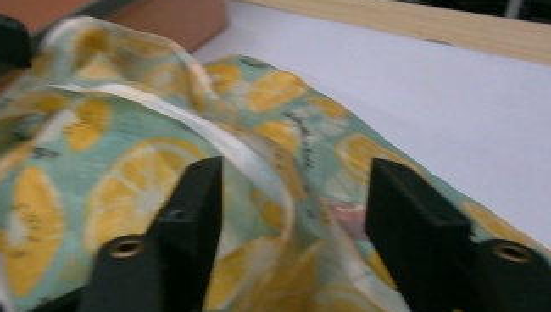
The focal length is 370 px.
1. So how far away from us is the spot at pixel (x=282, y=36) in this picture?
14.5 in
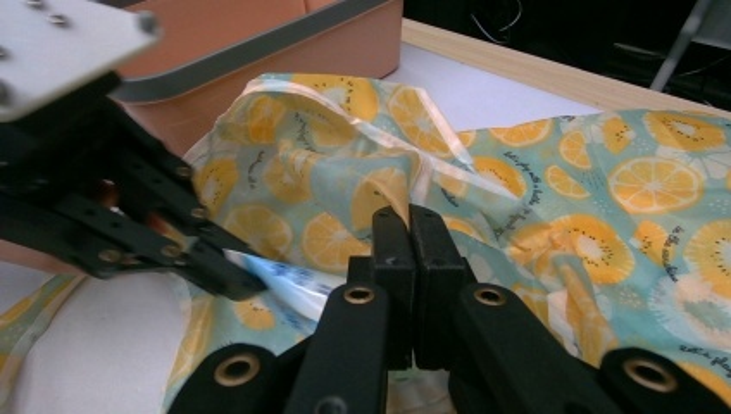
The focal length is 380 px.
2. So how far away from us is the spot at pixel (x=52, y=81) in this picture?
4.8 in
